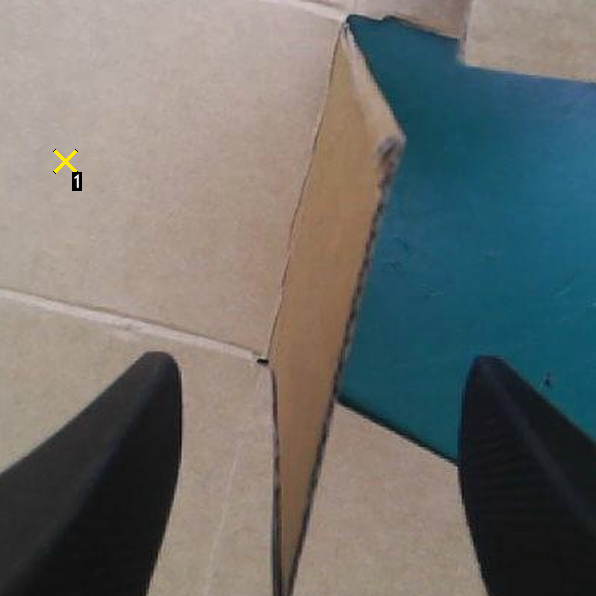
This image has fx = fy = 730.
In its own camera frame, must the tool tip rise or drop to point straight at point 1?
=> Up
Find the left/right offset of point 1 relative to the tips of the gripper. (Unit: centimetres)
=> 6.9 cm left
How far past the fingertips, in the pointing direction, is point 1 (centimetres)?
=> 8.9 cm
